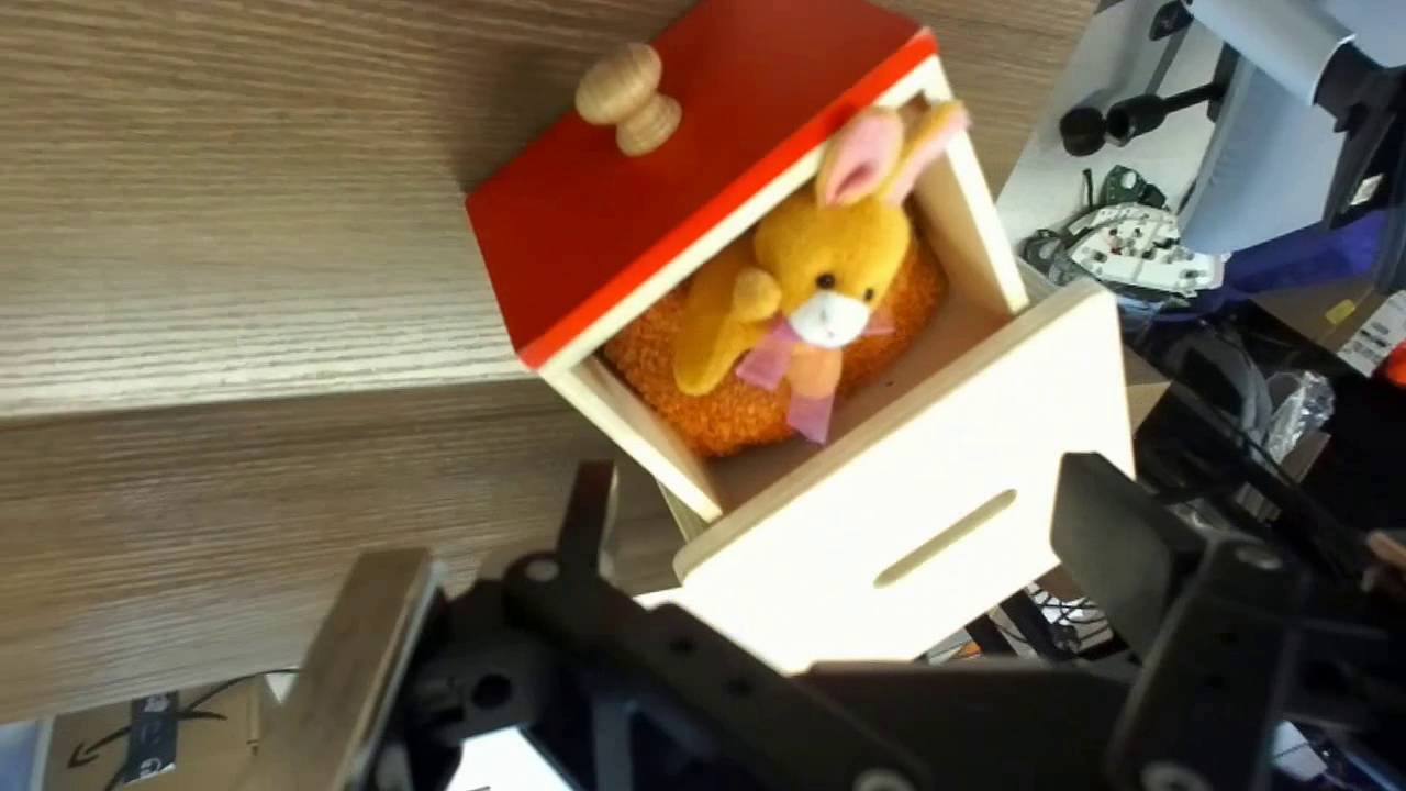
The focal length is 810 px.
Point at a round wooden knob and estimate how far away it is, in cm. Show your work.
Position in the image: (617, 91)
Edge pixels: (597, 62), (670, 135)
Size in the image = √((670 − 597)² + (135 − 62)²) = 103 px
Real size ≈ 2.6 cm
Distance = focal length × real size / size in the image = 810 × 2.6 / 103 = 20.4 cm
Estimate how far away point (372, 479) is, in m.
0.317
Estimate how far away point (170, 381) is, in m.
0.259
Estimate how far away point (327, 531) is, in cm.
32.6
